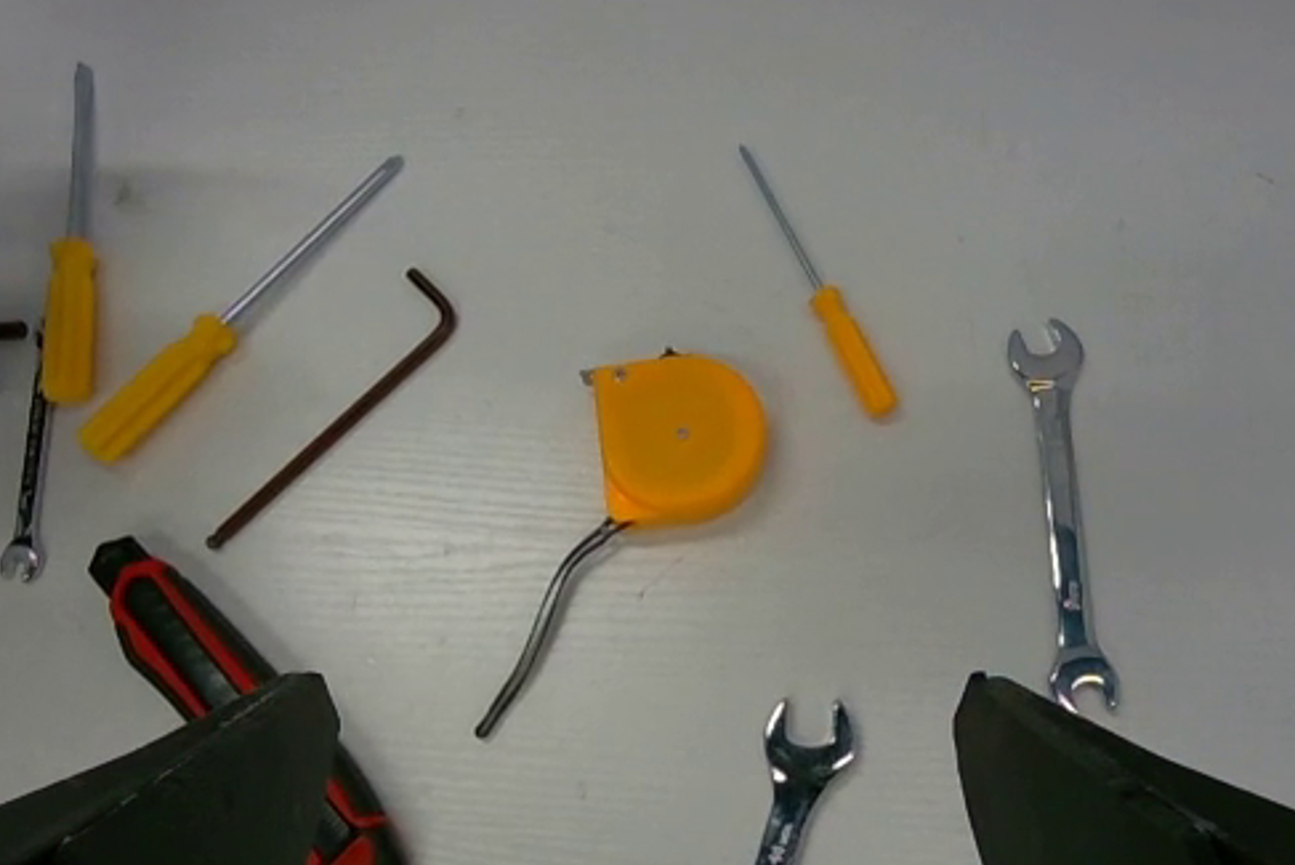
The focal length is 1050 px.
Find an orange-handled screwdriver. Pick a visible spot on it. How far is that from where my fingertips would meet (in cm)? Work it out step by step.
Where the fingertips would meet: at (637, 699), depth ≈ 14.9 cm
Orange-handled screwdriver: at (128, 416), depth ≈ 38.0 cm
Forward = object depth − fingertip depth = 38.0 − 14.9 = 23.1 cm
Right of the fingertips ≈ -18.5 cm
Down from the fingertips ≈ -7.0 cm
Straight-line distance = √(forward² + right² + down²) = √(23.1² + (-18.5)² + (-7.0)²) = 30.4 cm
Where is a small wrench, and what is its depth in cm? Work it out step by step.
Position in the image: (1046, 371)
Opposite edges: (1046, 353), (1081, 686)
Apparent size = √((1081 − 1046)² + (686 − 353)²) = 335 px
Actual size ≈ 11.3 cm
Distance from the camera = focal length × actual size ÷ apparent size = 1050 × 11.3 ÷ 335 = 35.4 cm
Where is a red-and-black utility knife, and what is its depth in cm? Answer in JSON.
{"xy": [182, 642], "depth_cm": 35.1}
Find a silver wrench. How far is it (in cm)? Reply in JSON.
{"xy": [22, 557], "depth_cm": 38.6}
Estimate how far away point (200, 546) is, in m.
0.379
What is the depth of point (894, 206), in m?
0.380
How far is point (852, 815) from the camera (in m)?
0.328
